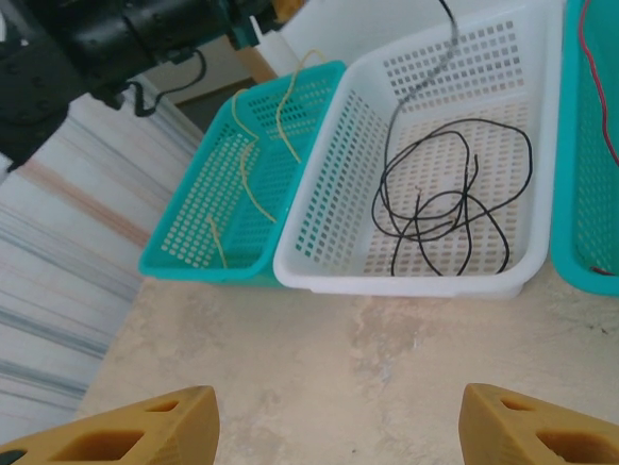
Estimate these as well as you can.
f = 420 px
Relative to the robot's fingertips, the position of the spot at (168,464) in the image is lower.
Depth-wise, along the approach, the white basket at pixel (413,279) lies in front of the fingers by 22.9 cm.
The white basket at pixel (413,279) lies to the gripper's right.
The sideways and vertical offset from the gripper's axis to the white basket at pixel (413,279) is 6.0 cm right and 10.1 cm down.
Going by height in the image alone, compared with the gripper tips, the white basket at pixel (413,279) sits higher.
